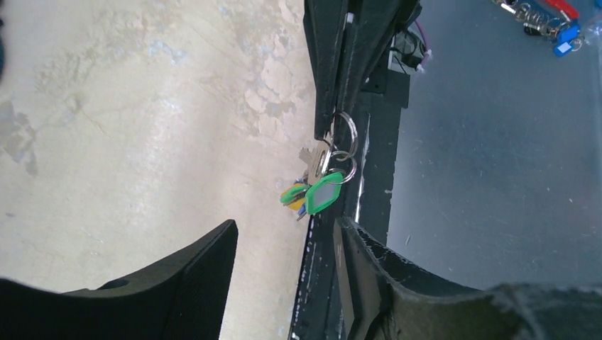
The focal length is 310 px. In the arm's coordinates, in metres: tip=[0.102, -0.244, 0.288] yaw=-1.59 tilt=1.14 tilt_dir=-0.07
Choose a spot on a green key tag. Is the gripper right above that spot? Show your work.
Green key tag: pixel (322, 194)
Where the gripper would land: (271, 250)
Offset right in the image ≈ 0.017 m
Offset up in the image ≈ 0.015 m
Image right, in the arm's axes = (cos(yaw), sin(yaw)) = (cos(-1.59), sin(-1.59)) = (-0.019, -1.000)
Image up, in the arm's axes = (-sin(yaw), cos(yaw)) = (1.000, -0.019)
Move = offset right × image right + offset up × image up = 0.017 × (-0.019, -1.000) + 0.015 × (1.000, -0.019) = (0.015, -0.017) m
Goal = tip + move = (0.102, -0.244) + (0.015, -0.017) = (0.117, -0.261) m
Length of the move = √(0.015² + (-0.017)²) = 0.023 m
Lined up (within 0.02 m)? 0.023 ≥ 0.02, so no
